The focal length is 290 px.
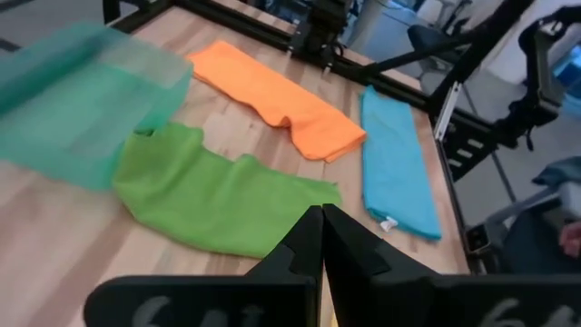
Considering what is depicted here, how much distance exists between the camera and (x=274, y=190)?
1.459ft

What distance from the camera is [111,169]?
1.101ft

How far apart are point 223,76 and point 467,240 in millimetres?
544

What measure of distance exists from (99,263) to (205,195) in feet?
0.458

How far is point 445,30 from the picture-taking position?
2.668 m

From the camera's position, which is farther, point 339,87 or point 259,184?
point 339,87

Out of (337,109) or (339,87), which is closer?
(337,109)

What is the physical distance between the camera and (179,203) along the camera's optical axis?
373 mm

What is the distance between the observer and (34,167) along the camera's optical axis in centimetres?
33.6

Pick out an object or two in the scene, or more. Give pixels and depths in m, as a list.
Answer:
- green towel [218,196]: 0.401 m

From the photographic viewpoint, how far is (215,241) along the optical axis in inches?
14.14

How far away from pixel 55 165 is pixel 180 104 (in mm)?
205

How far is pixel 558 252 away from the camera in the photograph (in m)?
0.907

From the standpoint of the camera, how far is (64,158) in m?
0.317

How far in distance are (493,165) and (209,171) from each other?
2705 millimetres

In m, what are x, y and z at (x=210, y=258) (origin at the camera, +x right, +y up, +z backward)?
(-0.098, -0.109, -0.348)

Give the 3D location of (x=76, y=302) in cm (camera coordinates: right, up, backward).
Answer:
(-20.6, -12.9, -27.7)

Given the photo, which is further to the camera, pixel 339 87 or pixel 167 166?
pixel 339 87
